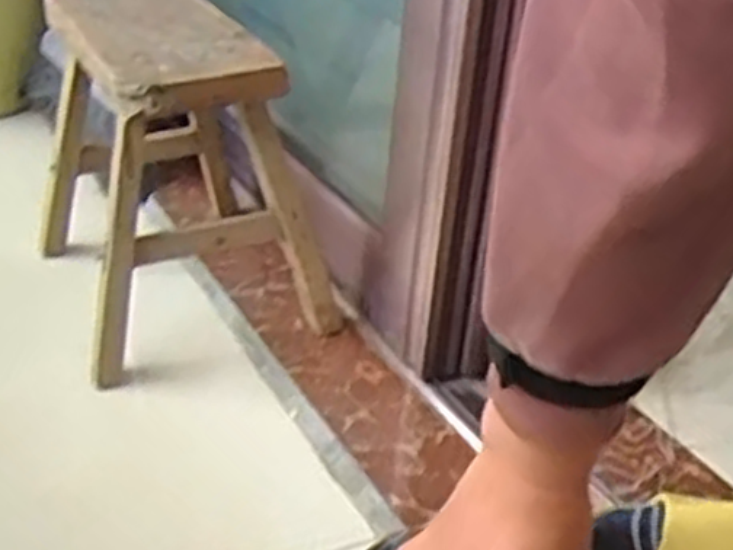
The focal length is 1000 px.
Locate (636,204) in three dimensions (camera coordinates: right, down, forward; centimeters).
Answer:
(8.4, -2.2, 32.6)

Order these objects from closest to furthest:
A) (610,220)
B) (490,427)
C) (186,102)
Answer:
(610,220)
(490,427)
(186,102)

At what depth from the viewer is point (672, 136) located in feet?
0.988

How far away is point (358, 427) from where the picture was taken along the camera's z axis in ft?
2.355

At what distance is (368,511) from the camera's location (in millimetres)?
670

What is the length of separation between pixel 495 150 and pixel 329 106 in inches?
11.97

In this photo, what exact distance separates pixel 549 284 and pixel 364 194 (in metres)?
0.676

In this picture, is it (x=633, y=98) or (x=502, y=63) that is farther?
(x=502, y=63)

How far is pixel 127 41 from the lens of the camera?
0.721 m

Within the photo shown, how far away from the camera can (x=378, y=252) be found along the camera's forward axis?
0.780 m

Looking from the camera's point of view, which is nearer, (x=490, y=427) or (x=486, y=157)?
(x=490, y=427)

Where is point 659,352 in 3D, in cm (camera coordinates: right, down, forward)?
(11.4, 3.0, 40.8)

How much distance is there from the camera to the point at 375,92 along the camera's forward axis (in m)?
0.970

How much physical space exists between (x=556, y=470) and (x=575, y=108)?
222 millimetres

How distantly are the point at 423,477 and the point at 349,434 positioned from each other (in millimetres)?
63

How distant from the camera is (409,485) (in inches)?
26.49

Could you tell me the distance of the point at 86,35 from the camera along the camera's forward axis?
729 millimetres

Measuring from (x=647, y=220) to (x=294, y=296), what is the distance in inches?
21.96

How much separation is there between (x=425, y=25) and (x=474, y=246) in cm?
16.0

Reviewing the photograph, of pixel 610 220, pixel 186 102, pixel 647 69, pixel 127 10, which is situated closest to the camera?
pixel 647 69

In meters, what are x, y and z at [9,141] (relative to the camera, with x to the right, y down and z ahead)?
(-0.429, -0.160, 1.168)

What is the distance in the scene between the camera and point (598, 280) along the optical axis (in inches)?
14.26

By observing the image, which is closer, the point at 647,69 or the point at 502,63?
the point at 647,69
